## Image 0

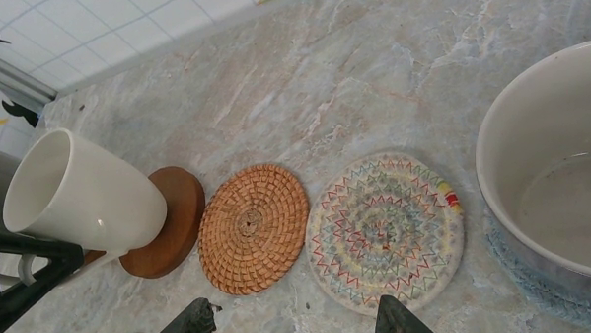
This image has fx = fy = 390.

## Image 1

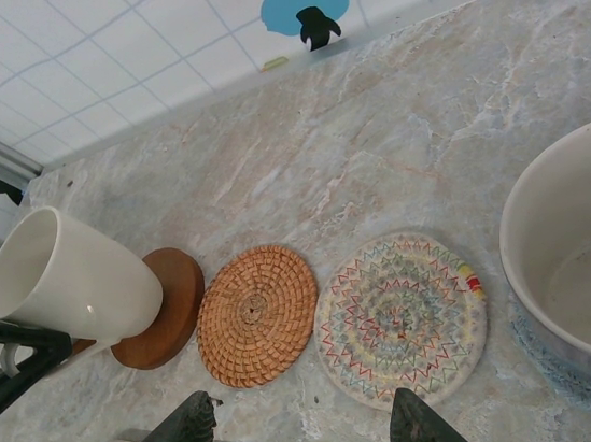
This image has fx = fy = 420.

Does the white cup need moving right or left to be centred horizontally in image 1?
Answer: Right.
